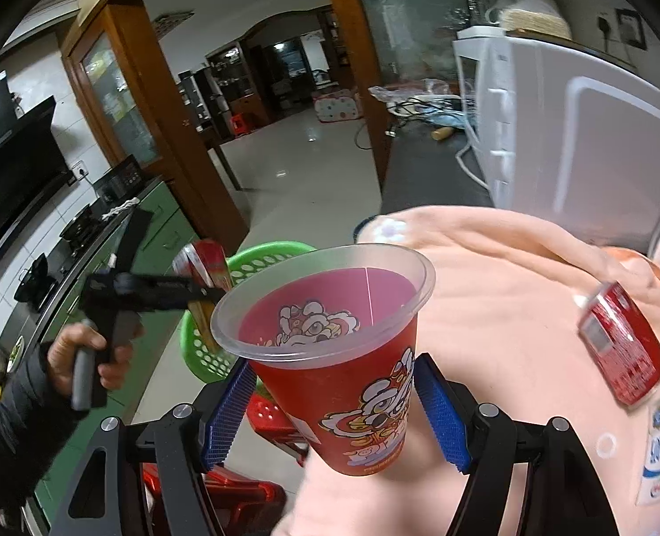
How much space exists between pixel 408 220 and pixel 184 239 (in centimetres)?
160.4

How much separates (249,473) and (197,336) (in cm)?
80.0

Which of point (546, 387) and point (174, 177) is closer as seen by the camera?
point (546, 387)

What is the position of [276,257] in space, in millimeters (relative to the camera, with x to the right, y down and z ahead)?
(-96, -20, 480)

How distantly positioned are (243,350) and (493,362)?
0.707 feet

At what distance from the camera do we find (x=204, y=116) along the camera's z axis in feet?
13.362

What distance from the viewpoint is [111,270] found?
19.9 centimetres

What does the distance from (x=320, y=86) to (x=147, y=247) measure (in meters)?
4.931

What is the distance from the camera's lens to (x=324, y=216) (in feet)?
6.105

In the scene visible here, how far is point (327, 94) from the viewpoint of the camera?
3.585 metres

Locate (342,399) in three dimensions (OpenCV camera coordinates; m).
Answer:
(0.004, 0.044, 0.084)

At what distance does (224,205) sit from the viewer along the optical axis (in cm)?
173.5

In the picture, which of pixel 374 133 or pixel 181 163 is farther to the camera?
pixel 181 163

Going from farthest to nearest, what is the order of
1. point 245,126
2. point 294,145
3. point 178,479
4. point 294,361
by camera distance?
point 245,126 → point 294,145 → point 294,361 → point 178,479

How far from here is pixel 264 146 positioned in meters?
3.627

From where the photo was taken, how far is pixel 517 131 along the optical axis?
19.0 centimetres

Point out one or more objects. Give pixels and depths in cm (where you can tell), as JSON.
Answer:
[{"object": "red can", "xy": [619, 348]}, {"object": "white microwave", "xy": [577, 132]}, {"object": "red plastic cup", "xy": [347, 384], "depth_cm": 8.1}, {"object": "peach cloth", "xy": [488, 296], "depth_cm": 24.5}]

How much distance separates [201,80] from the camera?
3.815 metres
